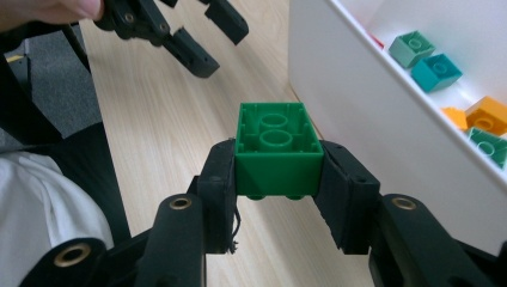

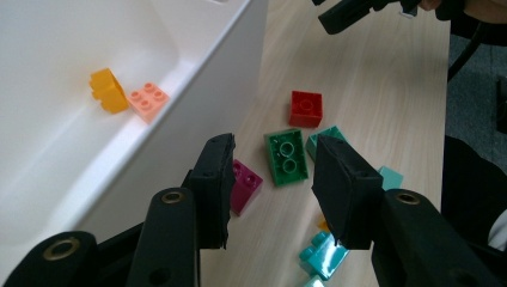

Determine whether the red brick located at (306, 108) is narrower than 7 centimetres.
yes
